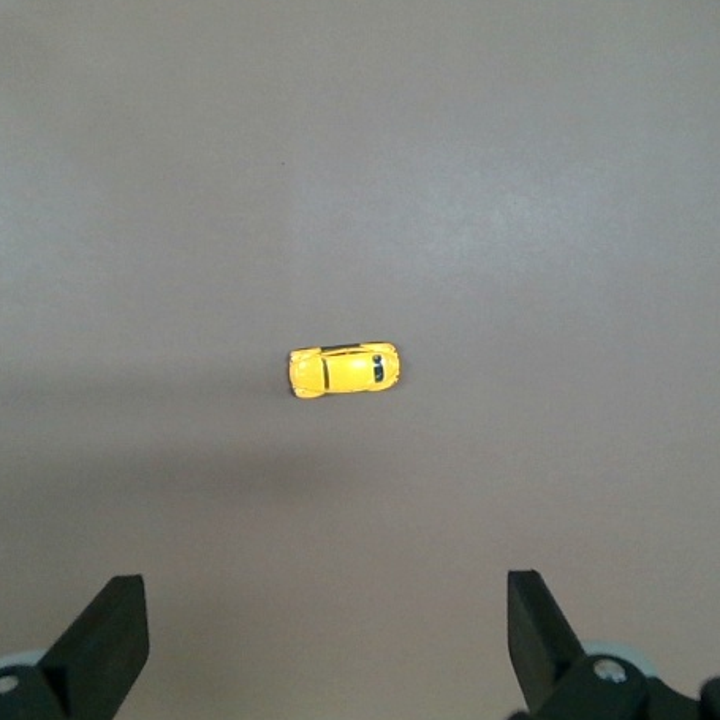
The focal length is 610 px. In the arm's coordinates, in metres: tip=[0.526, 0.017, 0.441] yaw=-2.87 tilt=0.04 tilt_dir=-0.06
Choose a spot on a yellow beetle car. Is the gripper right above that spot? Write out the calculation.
Yellow beetle car: at (356, 367)
Going straight down, the gripper lands at: (370, 376)
Gap right in the image ≈ -0.012 m
Gap up in the image ≈ 0.009 m
Image right, in the arm's axes = (cos(yaw), sin(yaw)) = (cos(-2.87), sin(-2.87)) = (-0.963, -0.268)
Image up, in the arm's axes = (-sin(yaw), cos(yaw)) = (0.268, -0.963)
Move = gap right · image right + gap up · image up = -0.012 · (-0.963, -0.268) + 0.009 · (0.268, -0.963) = (0.014, -0.005) m
Goal = tip + move = (0.526, 0.017) + (0.014, -0.005) = (0.540, 0.012) m
Length of the move = √(0.014² + (-0.005)²) = 0.015 m
Lined up (within 0.02 m)? 0.015 < 0.02, so yes
